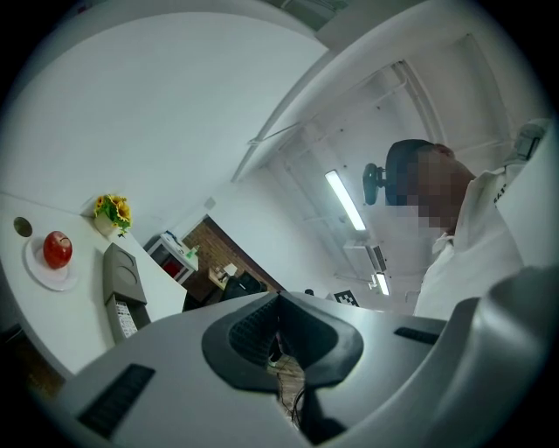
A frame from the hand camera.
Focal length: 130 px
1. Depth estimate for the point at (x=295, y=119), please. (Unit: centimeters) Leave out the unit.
133.9
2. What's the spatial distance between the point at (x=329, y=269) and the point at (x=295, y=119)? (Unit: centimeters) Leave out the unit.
384.5
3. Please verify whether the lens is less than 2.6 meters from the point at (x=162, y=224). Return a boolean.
true
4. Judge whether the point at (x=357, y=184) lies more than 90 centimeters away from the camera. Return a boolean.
true
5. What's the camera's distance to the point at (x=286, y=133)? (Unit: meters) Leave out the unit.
1.676
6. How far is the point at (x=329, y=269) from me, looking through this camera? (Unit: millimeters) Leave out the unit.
3811
